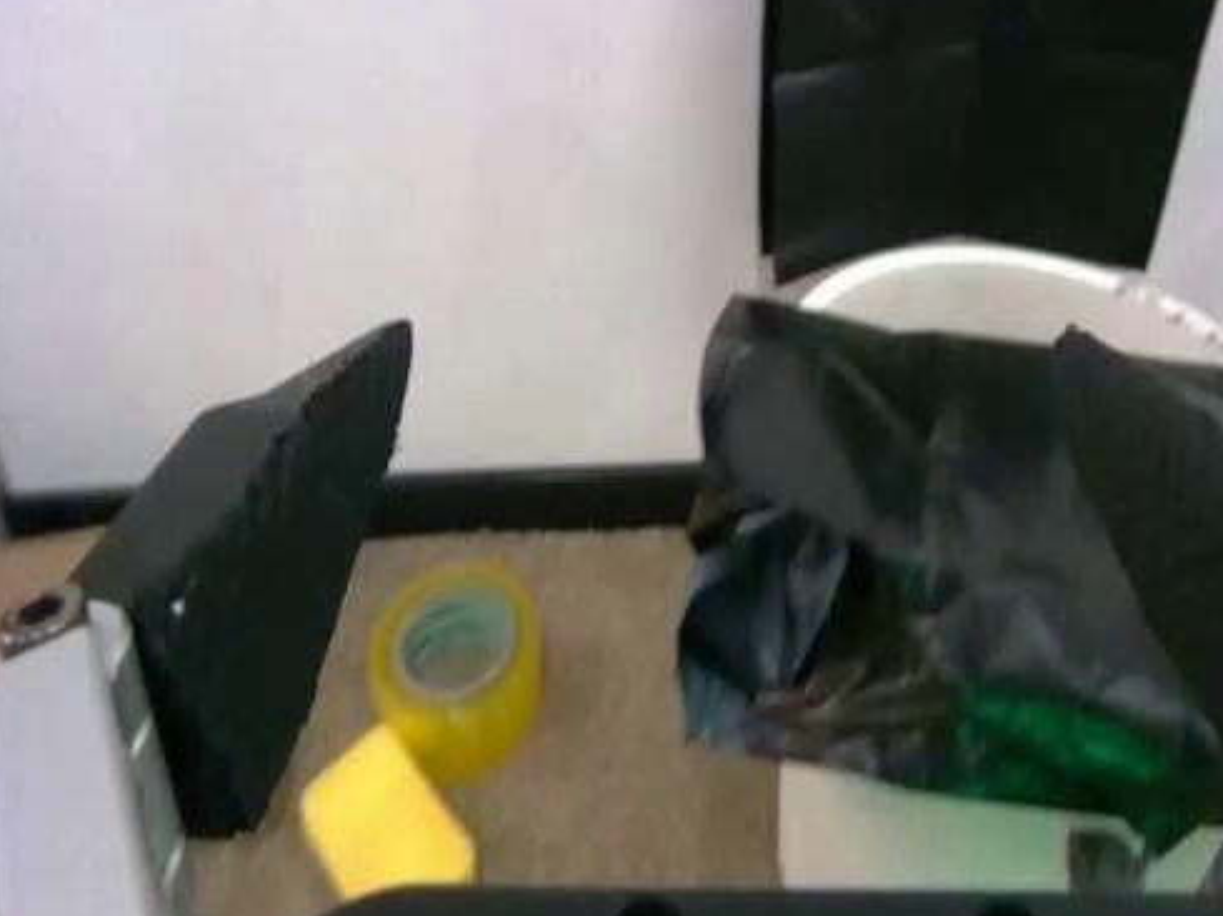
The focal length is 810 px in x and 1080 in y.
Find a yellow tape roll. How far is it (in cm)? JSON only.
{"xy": [456, 641], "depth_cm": 62.4}
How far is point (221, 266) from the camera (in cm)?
61.6
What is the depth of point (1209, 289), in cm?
65.2
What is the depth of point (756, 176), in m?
0.614
